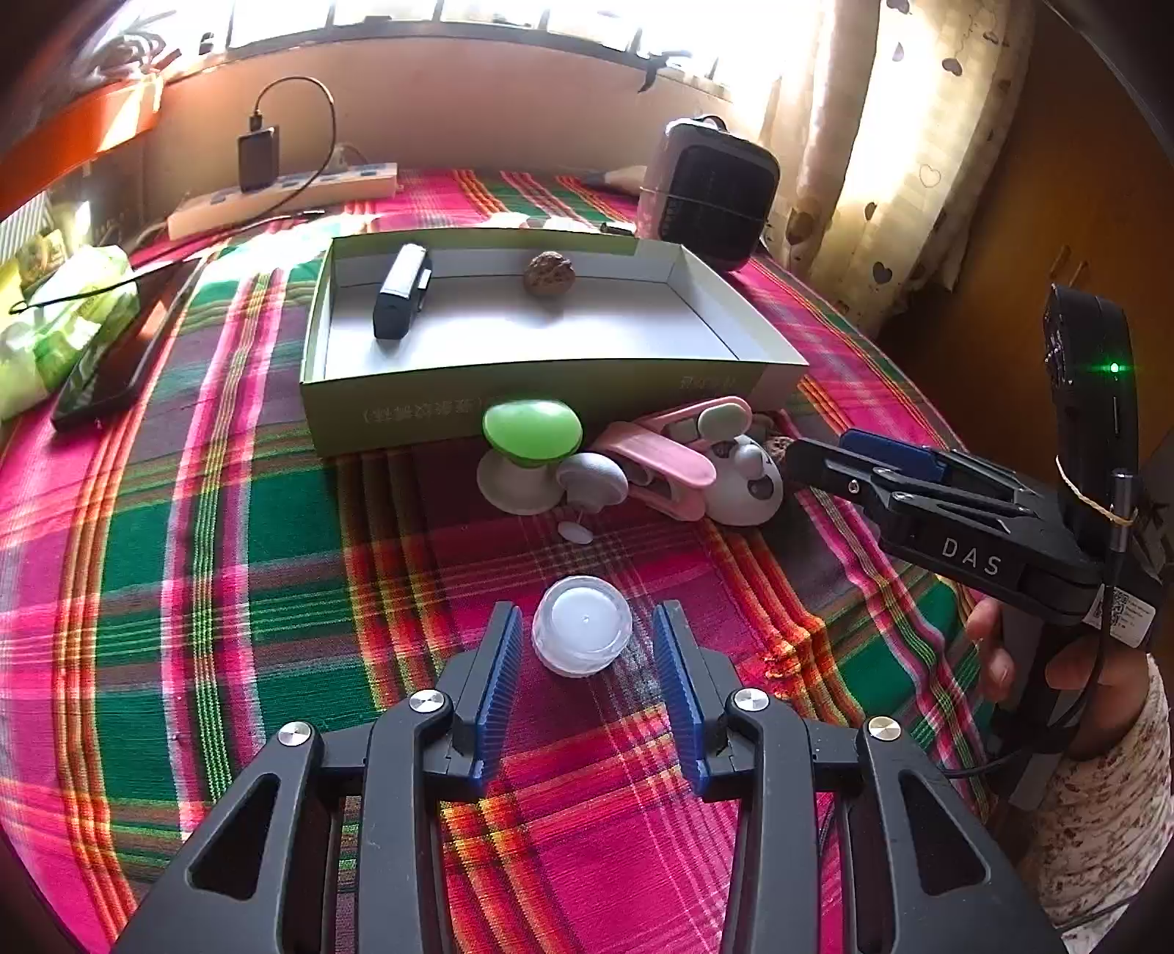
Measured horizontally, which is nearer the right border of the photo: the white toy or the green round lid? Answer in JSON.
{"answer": "the white toy"}

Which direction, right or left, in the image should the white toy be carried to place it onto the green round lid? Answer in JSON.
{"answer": "left"}

